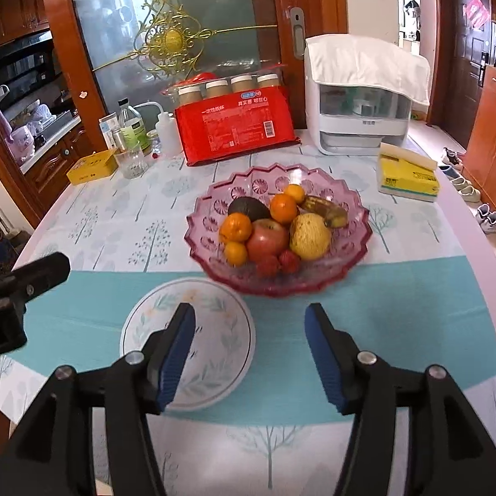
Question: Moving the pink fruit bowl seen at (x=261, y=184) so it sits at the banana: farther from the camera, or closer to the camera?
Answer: closer

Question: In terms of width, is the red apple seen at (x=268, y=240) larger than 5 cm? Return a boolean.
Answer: True

